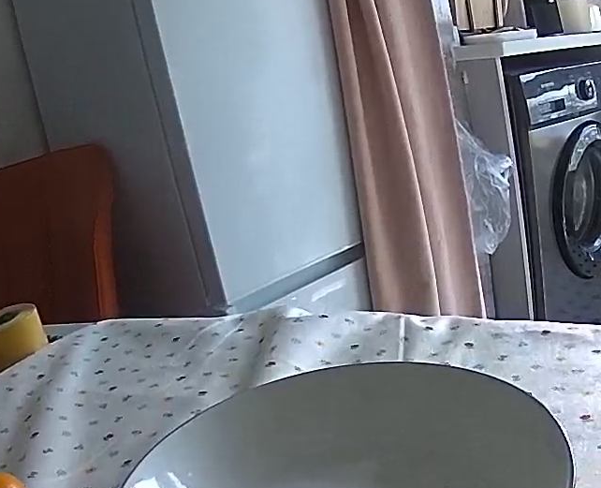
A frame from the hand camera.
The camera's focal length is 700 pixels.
Where along the depth axis is pixel column 563, row 396, counting from the camera in cm? Number only.
38.2
Pixel column 436, row 92 to the plate @ column 506, row 424, how far in cm? Number only.
107.5
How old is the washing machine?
Can't tell from the photo
closest to cam between pixel column 152, row 228 and pixel column 274, row 467?
pixel column 274, row 467
Depth of the plate @ column 506, row 424 from the viewer in cm? Number only.
31.5
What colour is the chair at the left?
Reddish brown
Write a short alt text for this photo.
A large dish sits on a table with a patterned cloth, with a fridge, a curtain and a washing machine behind it.
